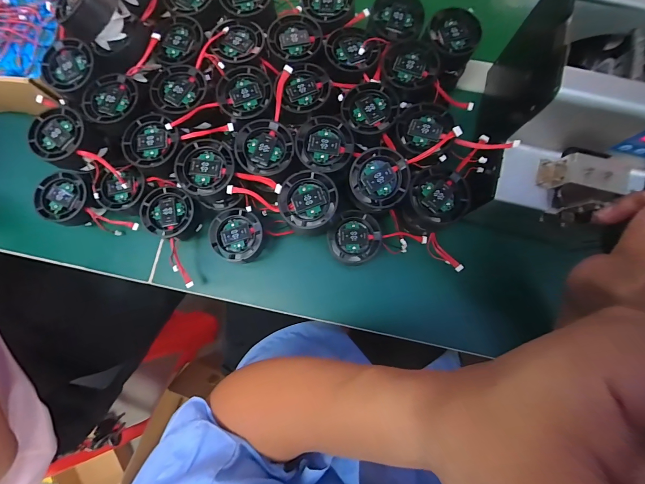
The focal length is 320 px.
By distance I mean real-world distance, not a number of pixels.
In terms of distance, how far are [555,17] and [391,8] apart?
0.464ft

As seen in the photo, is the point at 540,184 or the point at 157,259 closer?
the point at 540,184

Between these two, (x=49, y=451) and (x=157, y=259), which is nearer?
(x=157, y=259)

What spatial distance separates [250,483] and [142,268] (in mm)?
242

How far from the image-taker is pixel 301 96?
29.6cm

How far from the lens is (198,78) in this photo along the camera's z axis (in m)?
0.30

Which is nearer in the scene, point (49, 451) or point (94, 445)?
point (49, 451)

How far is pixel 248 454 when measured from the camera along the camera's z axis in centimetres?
23.0

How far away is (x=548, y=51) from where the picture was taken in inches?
9.37

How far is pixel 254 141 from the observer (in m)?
0.29

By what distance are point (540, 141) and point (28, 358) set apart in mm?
687

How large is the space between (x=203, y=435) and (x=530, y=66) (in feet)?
1.27

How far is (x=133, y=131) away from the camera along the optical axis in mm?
294

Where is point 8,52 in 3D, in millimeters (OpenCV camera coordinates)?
(-312, -188, 316)

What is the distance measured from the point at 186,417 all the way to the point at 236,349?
0.23 meters

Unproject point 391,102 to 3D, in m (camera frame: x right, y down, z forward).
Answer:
(0.063, -0.127, 0.288)

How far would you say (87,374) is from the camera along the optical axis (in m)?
0.48

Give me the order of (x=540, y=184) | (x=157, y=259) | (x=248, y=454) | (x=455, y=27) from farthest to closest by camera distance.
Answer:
(x=157, y=259) → (x=455, y=27) → (x=540, y=184) → (x=248, y=454)

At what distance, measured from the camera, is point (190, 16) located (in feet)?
1.02

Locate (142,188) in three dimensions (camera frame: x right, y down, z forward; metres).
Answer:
(-0.181, -0.054, 0.320)

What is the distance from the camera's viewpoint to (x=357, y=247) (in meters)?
0.31

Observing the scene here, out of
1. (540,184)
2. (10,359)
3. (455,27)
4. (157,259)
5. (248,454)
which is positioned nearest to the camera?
(248,454)

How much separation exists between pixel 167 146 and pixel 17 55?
19.0 cm
